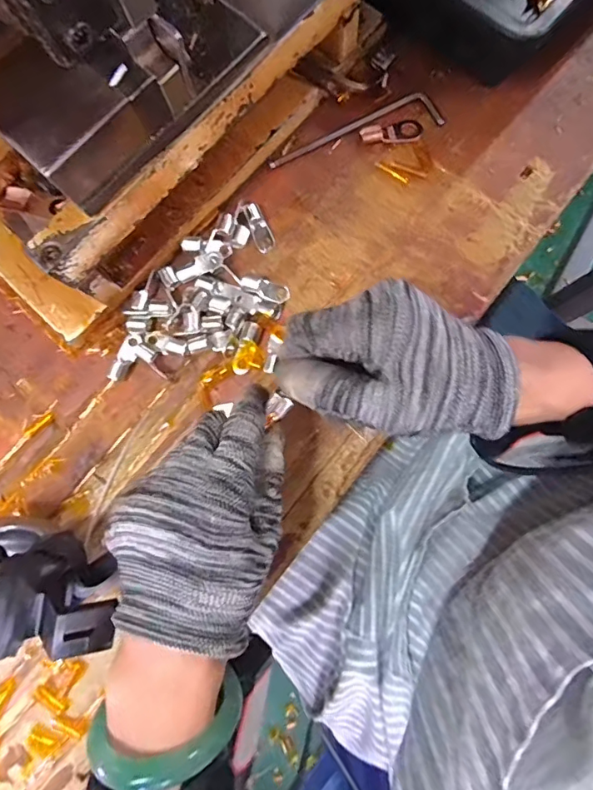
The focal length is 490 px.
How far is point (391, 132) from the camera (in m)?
0.328
